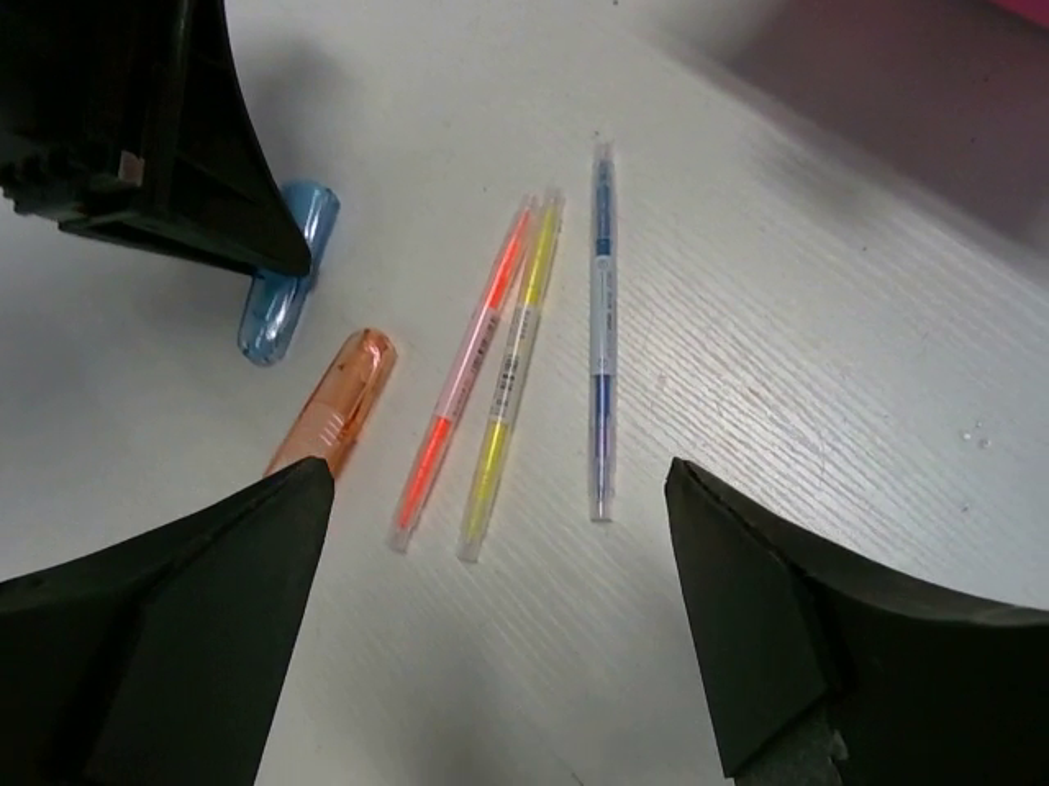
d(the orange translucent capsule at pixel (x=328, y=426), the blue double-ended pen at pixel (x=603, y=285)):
0.123 m
